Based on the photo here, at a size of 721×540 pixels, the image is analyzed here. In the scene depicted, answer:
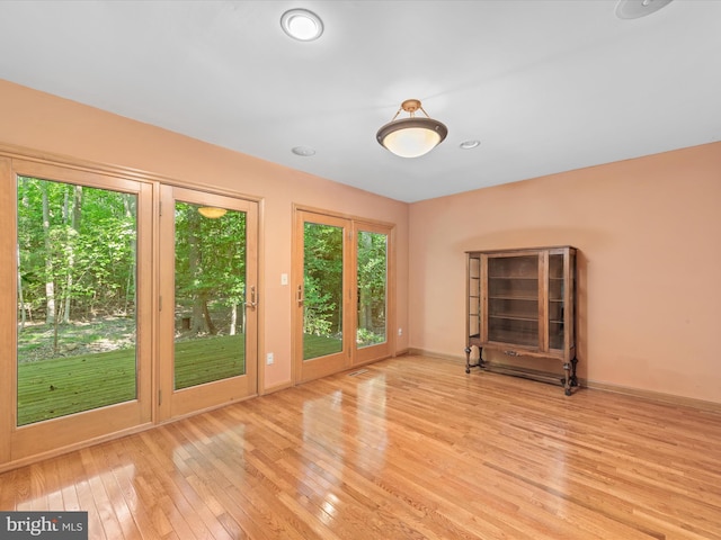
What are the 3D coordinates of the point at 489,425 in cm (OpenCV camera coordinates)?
(115, 140, 286)

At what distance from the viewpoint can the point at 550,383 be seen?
12.9 ft

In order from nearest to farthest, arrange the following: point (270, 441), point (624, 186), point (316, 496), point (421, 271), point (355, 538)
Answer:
1. point (355, 538)
2. point (316, 496)
3. point (270, 441)
4. point (624, 186)
5. point (421, 271)

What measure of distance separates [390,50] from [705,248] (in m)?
3.76

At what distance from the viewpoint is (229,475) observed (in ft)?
6.99

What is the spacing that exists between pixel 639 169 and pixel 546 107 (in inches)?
79.0

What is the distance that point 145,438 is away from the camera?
2627 millimetres

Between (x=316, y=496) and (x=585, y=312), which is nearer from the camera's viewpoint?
(x=316, y=496)

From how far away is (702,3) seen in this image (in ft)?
5.12

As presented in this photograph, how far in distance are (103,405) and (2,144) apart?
6.62 ft

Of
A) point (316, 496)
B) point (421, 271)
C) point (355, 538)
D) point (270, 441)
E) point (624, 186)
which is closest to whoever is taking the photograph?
point (355, 538)

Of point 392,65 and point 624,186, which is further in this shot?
point 624,186

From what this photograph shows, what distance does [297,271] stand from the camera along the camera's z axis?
3975 mm

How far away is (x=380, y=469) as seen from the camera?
2.20 meters

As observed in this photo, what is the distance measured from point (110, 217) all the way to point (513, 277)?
14.8ft

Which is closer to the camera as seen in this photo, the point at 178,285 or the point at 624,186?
the point at 178,285

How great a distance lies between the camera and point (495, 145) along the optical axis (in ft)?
10.6

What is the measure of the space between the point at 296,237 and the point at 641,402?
4.24 metres

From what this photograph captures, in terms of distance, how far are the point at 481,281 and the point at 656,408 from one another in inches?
85.1

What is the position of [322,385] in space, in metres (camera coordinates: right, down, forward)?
(-0.46, 1.42, 3.94)

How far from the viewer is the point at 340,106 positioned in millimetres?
2498

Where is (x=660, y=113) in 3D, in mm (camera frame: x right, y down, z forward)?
(2451, -1283, 2611)

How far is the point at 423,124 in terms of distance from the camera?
2156 mm
